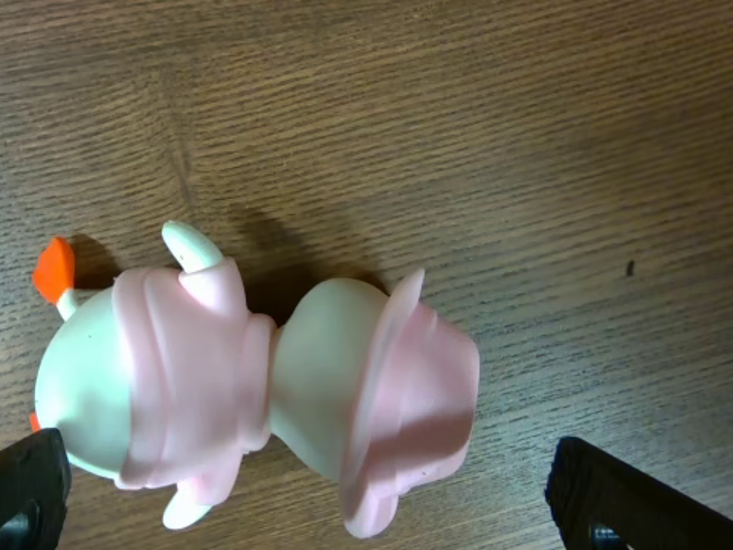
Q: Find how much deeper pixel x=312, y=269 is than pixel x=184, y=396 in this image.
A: Around 45 millimetres.
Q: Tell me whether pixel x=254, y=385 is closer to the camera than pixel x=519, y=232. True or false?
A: True.
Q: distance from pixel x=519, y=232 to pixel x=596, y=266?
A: Around 30 millimetres.
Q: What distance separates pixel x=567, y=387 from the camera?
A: Around 176 millimetres.
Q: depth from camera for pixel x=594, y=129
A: Around 167 millimetres.
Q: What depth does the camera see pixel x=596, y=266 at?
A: Around 173 millimetres.
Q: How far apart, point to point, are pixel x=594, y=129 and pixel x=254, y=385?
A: Around 135 millimetres.
